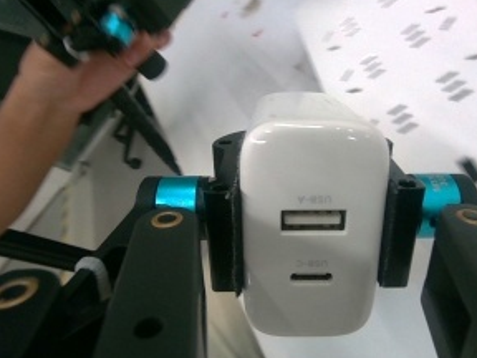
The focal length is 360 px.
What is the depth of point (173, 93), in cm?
43.6
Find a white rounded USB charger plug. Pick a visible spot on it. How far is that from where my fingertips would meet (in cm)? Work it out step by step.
Where the fingertips would meet: pixel (298, 201), depth ~ 11.2 cm
White rounded USB charger plug: pixel (310, 222), depth ~ 8.6 cm
Ahead = object depth - fingertip depth = 8.6 - 11.2 = -2.6 cm
Right of the fingertips ~ 0.1 cm
Down from the fingertips ~ 0.4 cm
Distance = sqrt(ahead**2 + right**2 + down**2) = sqrt((-2.6)**2 + 0.1**2 + 0.4**2) = 2.6 cm
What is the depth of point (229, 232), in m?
0.086
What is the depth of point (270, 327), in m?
0.095
